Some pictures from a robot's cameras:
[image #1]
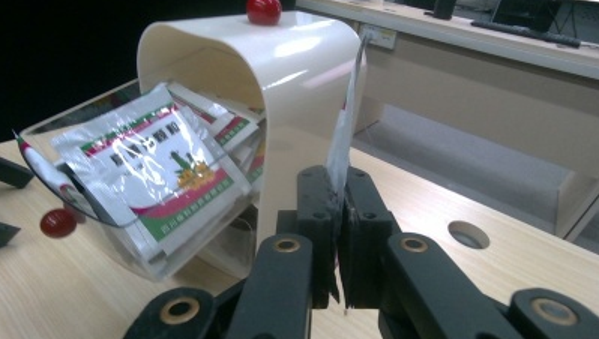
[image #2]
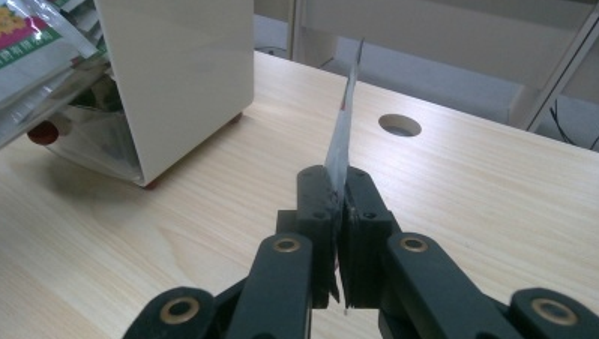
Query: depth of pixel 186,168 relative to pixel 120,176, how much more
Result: 0.051 metres
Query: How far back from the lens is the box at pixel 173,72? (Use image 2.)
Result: 0.228 metres
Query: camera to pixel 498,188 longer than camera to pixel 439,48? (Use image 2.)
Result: No
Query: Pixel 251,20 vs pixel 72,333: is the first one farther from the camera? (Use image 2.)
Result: Yes
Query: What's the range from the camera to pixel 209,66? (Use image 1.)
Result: 0.292 metres
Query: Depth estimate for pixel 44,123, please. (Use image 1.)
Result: 0.209 metres
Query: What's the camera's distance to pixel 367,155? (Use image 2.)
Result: 0.326 metres
